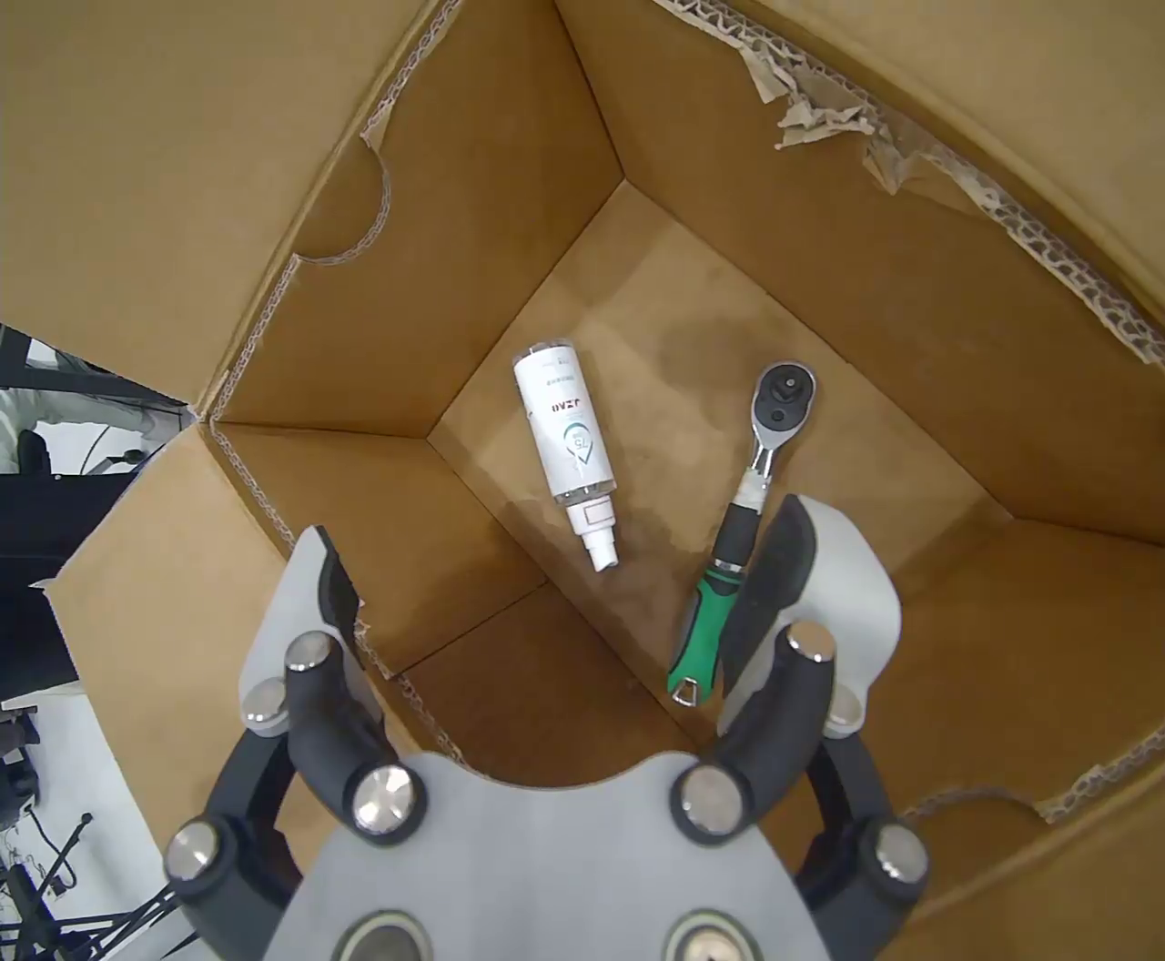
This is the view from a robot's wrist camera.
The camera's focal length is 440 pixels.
### Before I do anything, I need to know how wide the white spray bottle at pixel column 570, row 444 is. Use mm. Roughly is fine.
approximately 37 mm

### What's the real length of the white spray bottle at pixel column 570, row 444, longest dimension, in mm? Roughly is fine.
approximately 135 mm

### Which of these two is further from the camera: the box at pixel column 382, row 300, the white spray bottle at pixel column 570, row 444?
the white spray bottle

